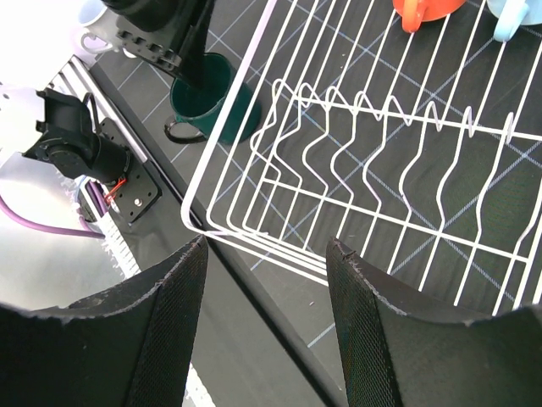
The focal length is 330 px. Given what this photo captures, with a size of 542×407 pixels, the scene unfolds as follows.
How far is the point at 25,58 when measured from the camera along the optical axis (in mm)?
618

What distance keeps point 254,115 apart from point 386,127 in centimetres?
17.8

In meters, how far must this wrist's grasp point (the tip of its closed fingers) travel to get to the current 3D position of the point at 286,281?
0.24

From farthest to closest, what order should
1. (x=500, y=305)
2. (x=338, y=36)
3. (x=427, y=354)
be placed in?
(x=338, y=36) > (x=500, y=305) > (x=427, y=354)

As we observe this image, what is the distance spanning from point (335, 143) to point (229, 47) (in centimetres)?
24.3

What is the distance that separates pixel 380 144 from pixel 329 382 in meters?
0.26

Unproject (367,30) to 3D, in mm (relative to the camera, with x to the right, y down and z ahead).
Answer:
(120, -218, 415)

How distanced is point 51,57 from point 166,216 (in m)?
0.45

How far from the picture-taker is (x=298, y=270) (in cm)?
37.3

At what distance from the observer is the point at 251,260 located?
40.3 centimetres

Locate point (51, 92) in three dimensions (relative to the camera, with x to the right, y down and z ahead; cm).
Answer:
(-26.8, -13.4, 39.8)

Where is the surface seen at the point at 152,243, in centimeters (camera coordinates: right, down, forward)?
(-16.7, 5.7, 46.3)

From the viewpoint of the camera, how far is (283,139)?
1.394 feet

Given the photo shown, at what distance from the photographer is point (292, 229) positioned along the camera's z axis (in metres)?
0.39

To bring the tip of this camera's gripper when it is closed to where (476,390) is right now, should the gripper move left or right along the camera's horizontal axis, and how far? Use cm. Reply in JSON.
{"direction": "right", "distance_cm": 3.2}

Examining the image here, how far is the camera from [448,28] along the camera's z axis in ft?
1.22

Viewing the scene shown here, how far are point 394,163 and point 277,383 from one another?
26.9 centimetres

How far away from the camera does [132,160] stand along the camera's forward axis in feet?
1.67

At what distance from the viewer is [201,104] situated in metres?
0.43

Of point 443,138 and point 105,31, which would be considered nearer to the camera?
point 443,138

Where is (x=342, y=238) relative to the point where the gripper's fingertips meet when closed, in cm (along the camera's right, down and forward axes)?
(8.0, 2.1, 21.6)

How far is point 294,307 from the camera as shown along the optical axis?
0.37 m

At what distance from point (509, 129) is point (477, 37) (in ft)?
0.42

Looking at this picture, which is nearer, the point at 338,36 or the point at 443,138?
the point at 443,138

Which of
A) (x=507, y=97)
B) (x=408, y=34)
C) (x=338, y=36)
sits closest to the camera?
(x=507, y=97)

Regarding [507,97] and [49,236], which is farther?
[49,236]

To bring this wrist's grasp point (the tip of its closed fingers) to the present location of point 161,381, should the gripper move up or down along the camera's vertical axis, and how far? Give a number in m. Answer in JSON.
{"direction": "down", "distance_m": 0.029}
